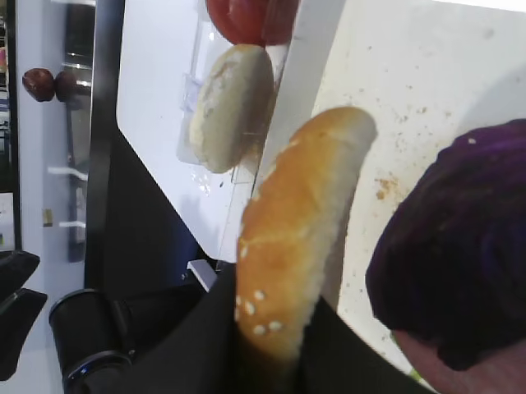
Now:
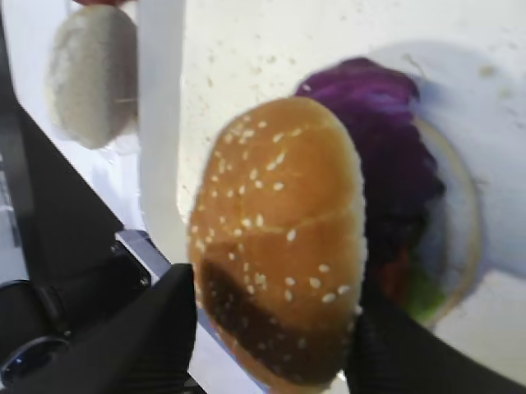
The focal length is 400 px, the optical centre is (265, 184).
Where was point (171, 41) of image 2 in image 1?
[309, 84]
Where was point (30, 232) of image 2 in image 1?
[96, 249]
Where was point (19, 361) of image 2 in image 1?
[83, 371]
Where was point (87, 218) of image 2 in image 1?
[157, 243]
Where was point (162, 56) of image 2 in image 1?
[297, 96]
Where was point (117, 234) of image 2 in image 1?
[190, 263]
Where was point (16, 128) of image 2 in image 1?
[107, 150]
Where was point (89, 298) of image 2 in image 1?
[156, 320]
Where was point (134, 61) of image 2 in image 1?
[264, 99]
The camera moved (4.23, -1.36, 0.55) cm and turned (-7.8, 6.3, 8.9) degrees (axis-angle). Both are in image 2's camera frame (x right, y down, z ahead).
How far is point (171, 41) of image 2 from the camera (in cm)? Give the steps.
Same point in image 1: (309, 84)
Lens distortion: small
With the camera's turn undone = (309, 84) rotated by (7.8, -6.3, -8.9) degrees = (245, 22)
Shift in x = 245 − 171 = 74 px
Pixels from centre = 245 − 265 = -20 px
Depth = (focal length × move right − pixels from centre × move ahead) / shift = (400 × 4.23 − (-20) × 0.55) / 74 = (1692 − (-11)) / 74 = 1703 / 74 = 23.0 cm
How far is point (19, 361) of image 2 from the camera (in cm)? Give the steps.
Same point in image 1: (83, 371)
Lens distortion: small
With the camera's turn undone = (83, 371) rotated by (7.8, -6.3, -8.9) degrees = (67, 345)
Shift in x = 67 − 19 = 48 px
Pixels from centre = 67 − 265 = -198 px
Depth = (focal length × move right − pixels from centre × move ahead) / shift = (400 × 4.23 − (-198) × 0.55) / 48 = (1692 − (-108.9)) / 48 = 1800.9 / 48 = 37.5 cm
